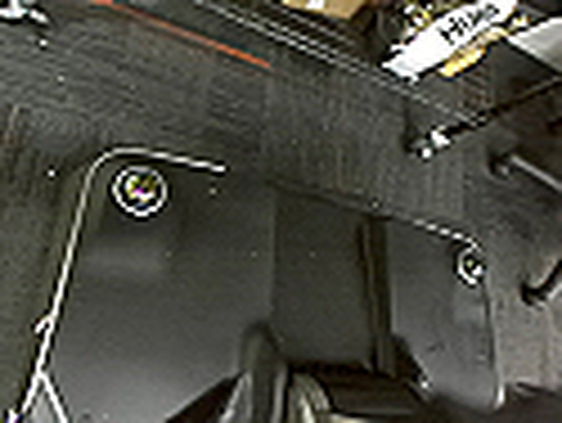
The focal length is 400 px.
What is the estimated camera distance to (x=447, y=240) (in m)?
0.678

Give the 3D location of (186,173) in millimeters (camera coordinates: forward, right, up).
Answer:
(498, -114, 46)

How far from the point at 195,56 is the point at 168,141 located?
19.5 cm

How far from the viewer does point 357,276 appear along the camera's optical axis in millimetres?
612

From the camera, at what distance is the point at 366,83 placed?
3.379ft

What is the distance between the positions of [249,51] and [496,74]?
881 millimetres

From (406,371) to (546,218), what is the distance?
104.3 centimetres

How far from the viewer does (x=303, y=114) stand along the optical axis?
3.039ft

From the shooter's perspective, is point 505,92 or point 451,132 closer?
point 451,132

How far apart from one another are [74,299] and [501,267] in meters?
1.118

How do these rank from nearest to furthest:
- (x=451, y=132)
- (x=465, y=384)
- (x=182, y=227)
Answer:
(x=182, y=227), (x=465, y=384), (x=451, y=132)

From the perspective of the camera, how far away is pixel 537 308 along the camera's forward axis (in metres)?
1.178

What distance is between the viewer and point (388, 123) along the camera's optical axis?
3.412 ft

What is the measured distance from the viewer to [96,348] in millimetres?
408

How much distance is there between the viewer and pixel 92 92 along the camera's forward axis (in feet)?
2.394

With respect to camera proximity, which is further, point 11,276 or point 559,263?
point 559,263

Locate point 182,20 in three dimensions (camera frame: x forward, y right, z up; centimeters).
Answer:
(83.2, -19.8, 38.5)
